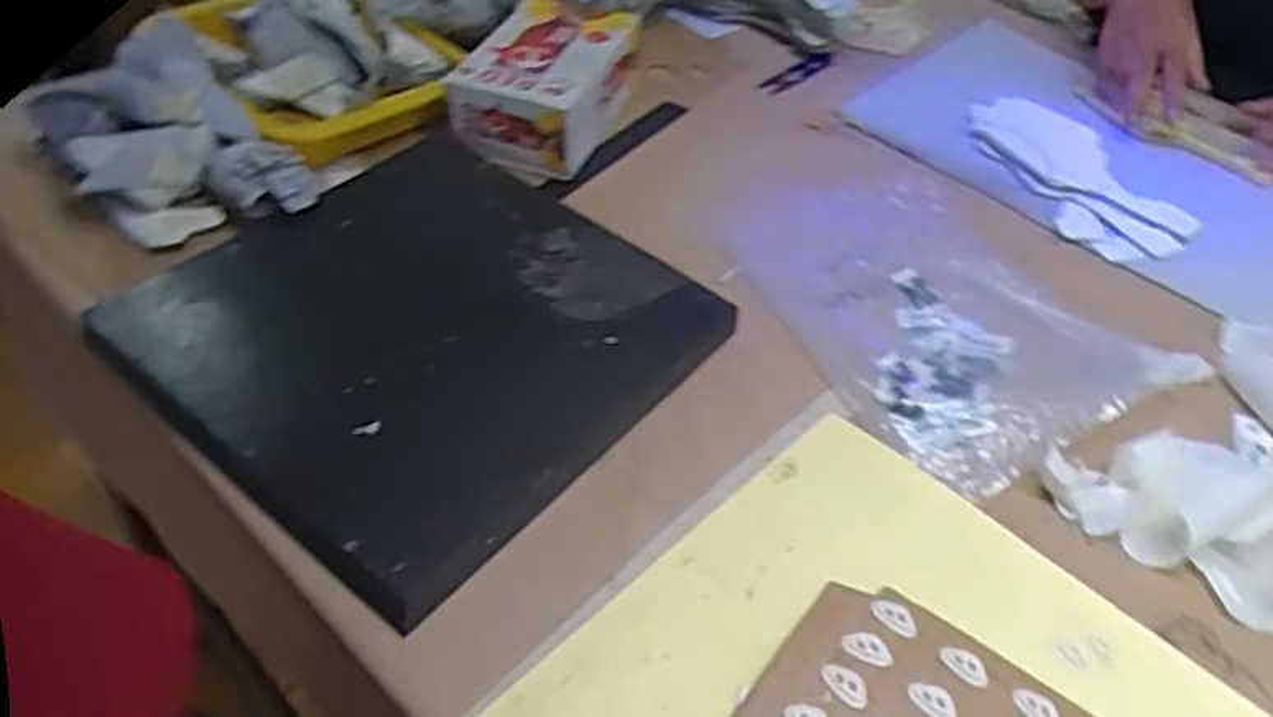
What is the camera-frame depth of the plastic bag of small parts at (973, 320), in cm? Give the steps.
Opposite edges: (731, 242), (1213, 372)
True size across the line of sight ≈ 36.6 cm
Size in pixels = √((1213 − 731)² + (372 − 242)²) = 499 px
Focal length ≈ 940 px
Depth = focal length × true size / size in pixels = 940 × 36.6 / 499 = 68.9 cm
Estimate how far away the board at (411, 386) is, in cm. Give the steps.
Opposite edges: (543, 191), (245, 494)
True size across the line of sight ≈ 28.6 cm
Size in pixels = √((543 − 245)² + (494 − 191)²) = 425 px
Depth = focal length × true size / size in pixels = 940 × 28.6 / 425 = 63.3 cm
